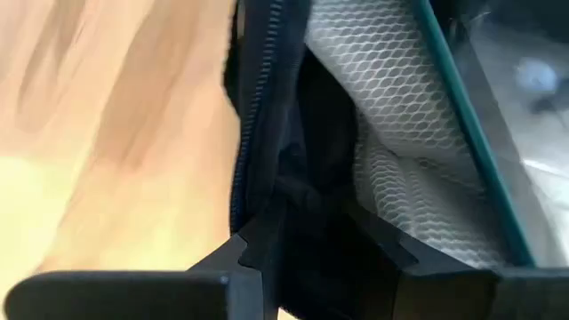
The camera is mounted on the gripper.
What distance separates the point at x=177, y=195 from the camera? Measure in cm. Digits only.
14.4
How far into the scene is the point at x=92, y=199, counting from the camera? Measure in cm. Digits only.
14.2
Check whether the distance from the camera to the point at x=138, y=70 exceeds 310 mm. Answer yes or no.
no
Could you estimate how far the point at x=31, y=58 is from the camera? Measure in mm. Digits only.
144
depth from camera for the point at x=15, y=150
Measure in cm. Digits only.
14.1
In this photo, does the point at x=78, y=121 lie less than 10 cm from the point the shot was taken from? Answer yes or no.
no
